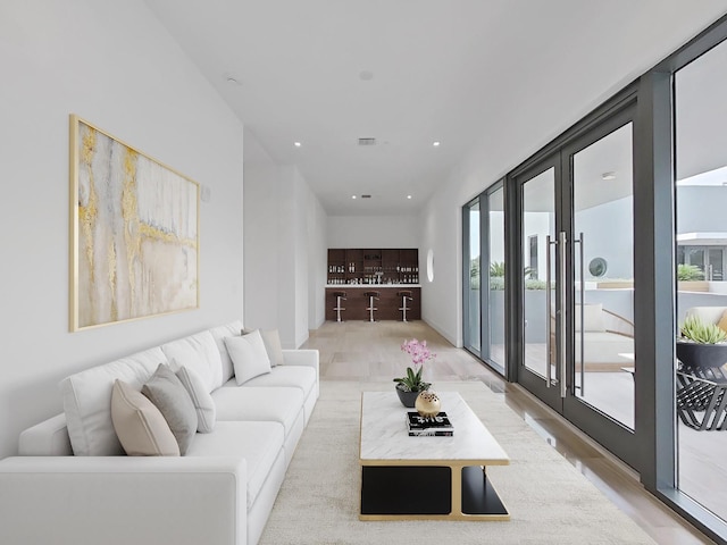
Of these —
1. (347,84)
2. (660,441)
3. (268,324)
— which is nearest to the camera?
(660,441)

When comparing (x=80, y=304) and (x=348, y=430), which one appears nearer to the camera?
(x=80, y=304)

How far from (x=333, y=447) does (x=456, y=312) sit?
4817 millimetres

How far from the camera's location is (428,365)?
612 centimetres

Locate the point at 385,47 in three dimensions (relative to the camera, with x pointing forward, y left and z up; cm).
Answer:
(361, -18, 186)

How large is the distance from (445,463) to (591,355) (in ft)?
6.21

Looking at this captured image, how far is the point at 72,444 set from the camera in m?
1.85

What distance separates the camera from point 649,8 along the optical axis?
2.39 metres

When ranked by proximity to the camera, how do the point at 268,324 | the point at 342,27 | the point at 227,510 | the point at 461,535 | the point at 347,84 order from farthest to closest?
the point at 268,324, the point at 347,84, the point at 342,27, the point at 461,535, the point at 227,510

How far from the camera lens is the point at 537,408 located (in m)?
4.12

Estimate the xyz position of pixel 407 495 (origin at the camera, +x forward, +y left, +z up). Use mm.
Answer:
(2424, -242, -1233)

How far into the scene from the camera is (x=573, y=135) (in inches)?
140

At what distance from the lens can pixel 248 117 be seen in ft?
16.9

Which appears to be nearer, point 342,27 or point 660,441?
point 660,441

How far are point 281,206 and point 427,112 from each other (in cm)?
322

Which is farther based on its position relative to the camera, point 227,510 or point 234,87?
point 234,87

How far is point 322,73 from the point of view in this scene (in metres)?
4.06

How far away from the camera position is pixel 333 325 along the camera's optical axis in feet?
36.6

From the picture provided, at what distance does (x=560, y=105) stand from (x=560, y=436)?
8.52ft

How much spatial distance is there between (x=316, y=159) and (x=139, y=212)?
4.42 meters

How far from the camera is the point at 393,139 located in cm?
605

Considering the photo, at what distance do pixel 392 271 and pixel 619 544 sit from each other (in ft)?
37.7

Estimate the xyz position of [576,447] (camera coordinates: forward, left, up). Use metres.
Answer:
(3.18, -1.54, -1.27)
